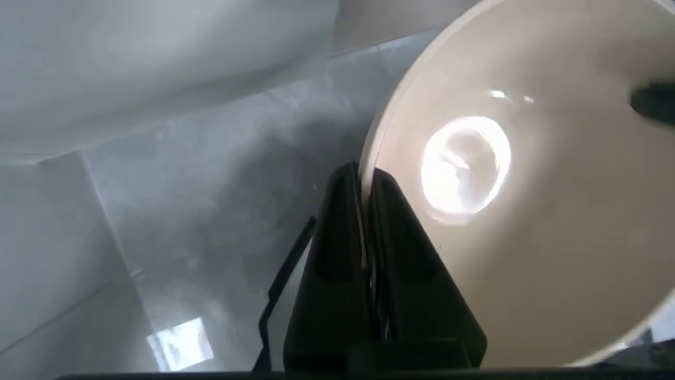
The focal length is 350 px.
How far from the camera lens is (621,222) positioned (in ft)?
0.487

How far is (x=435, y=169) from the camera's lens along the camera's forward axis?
0.167m

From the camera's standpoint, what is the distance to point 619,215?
0.149 meters

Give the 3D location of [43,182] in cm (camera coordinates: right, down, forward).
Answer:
(-42.7, -1.8, 49.8)

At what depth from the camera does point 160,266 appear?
2.028 feet

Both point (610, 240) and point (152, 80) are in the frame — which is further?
point (152, 80)

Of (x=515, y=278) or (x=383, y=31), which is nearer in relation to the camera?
(x=515, y=278)

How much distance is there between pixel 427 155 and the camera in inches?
6.49

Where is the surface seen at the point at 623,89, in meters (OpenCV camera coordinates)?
(0.123, -0.045, 0.144)

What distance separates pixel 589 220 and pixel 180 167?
589mm

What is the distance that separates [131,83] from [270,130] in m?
0.325

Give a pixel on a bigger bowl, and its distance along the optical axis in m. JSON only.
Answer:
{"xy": [548, 211], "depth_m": 0.166}

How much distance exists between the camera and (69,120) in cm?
32.5

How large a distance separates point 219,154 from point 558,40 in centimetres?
54.9

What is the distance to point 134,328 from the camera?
1.965 ft

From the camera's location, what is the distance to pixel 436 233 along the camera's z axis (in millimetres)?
171

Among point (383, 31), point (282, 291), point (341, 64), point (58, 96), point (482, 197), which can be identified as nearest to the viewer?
point (482, 197)

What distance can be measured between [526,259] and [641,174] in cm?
5.8
